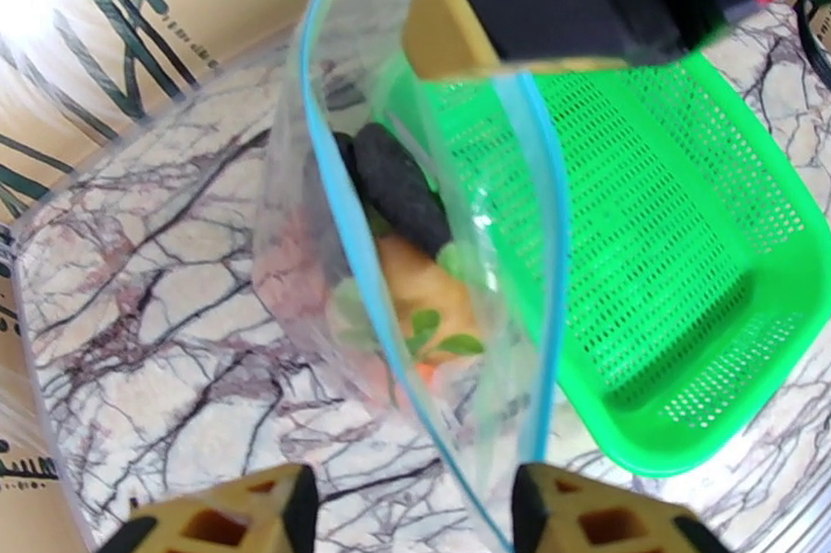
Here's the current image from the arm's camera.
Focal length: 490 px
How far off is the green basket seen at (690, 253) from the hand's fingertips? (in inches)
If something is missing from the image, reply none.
15.1
